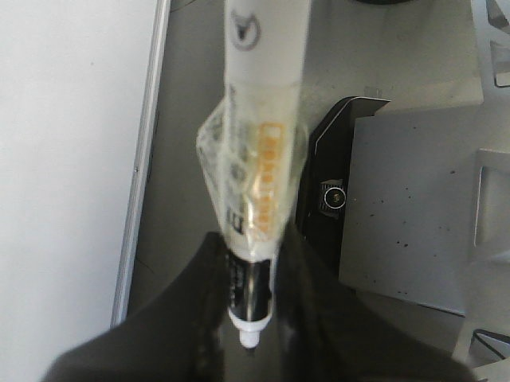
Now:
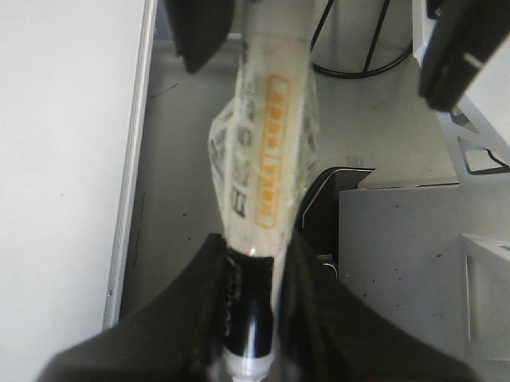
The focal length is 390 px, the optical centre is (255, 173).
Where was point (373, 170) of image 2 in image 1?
[391, 100]
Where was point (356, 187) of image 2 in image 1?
[373, 115]
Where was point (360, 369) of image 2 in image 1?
on the gripper
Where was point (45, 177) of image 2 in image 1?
[75, 41]
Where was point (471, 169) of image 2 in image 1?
[498, 83]
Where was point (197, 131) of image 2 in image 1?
[214, 52]
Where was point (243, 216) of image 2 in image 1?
moved
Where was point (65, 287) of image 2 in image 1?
[95, 155]
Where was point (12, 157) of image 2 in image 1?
[44, 14]
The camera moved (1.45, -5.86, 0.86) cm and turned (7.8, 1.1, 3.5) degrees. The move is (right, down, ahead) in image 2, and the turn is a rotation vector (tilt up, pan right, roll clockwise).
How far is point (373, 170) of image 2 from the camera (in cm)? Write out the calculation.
Same point in image 1: (391, 100)
Lens distortion: small
Without the rotation = (391, 100) rotated by (-7.8, -1.1, -3.5) degrees = (377, 146)
Parallax in y = 146 − 170 = -24 px
Pixels from centre = 146 − 173 = -27 px
Depth = (focal length × move down − pixels from centre × move ahead) / parallax = (390 × (-5.86) − (-27) × 0.86) / (-24) = (-2285.4 − (-23.22)) / (-24) = -2262.18 / (-24) = 94.3 cm
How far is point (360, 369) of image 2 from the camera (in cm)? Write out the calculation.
Same point in image 1: it moves with the camera, so can't triangulate
Depth by eye ≈ 5.6 cm
